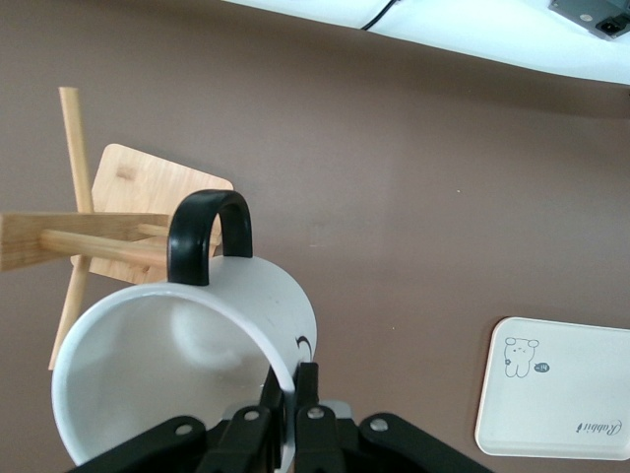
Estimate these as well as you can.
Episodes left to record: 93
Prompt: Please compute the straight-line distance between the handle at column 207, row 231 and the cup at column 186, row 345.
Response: Just about 9.4 centimetres.

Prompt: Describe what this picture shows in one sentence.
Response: A black gripper holds a white mug with a black handle over a brown surface, near a wooden stand with pegs and a white tray with a small bear drawing.

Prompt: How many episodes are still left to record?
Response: There are 93 episodes left to record.

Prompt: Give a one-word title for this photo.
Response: Mug

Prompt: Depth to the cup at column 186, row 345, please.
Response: Maybe 20.9 centimetres.

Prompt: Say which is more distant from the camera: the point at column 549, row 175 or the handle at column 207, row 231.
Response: The point at column 549, row 175 sits farther back.

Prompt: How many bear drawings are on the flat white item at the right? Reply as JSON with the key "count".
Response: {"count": 1}

